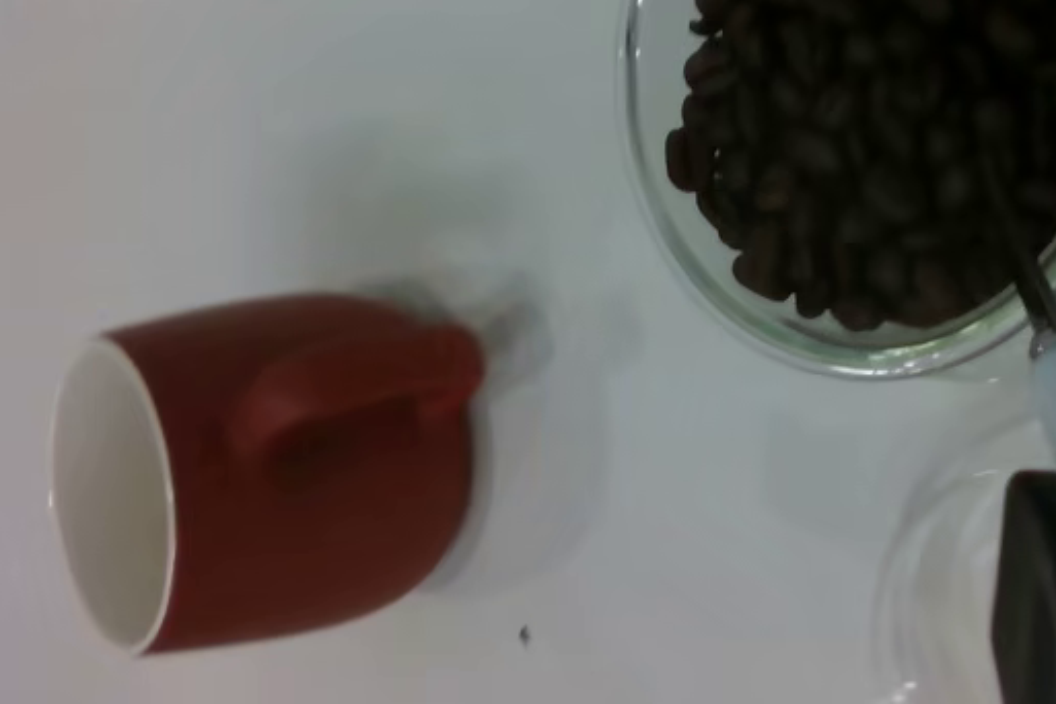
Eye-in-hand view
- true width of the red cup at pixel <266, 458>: 11.2 centimetres
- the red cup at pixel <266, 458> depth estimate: 30.3 centimetres
